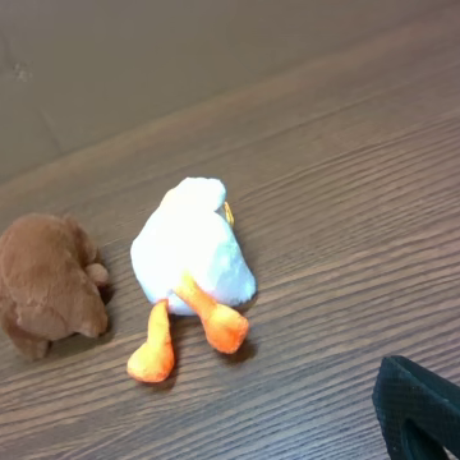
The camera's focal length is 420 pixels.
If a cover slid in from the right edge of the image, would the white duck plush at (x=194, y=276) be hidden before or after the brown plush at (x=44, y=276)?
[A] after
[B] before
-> [B]
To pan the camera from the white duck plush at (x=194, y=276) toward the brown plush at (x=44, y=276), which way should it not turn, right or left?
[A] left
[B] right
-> [B]
